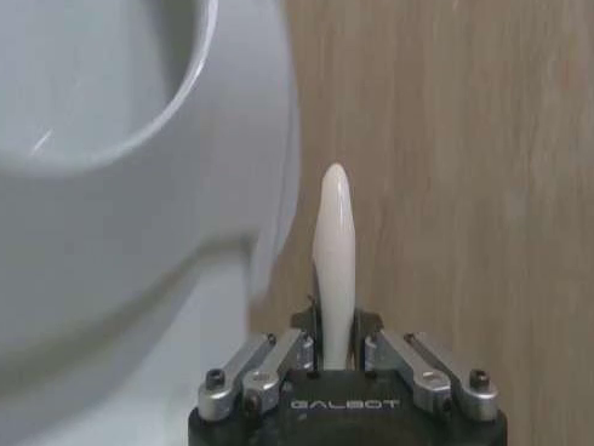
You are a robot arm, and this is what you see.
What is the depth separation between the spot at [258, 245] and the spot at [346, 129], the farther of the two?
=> Approx. 0.253 m
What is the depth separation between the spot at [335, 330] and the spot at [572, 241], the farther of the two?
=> Approx. 0.248 m
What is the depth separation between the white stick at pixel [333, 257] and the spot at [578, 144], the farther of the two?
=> Approx. 0.238 m
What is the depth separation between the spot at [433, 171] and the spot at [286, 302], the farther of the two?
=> Approx. 0.112 m
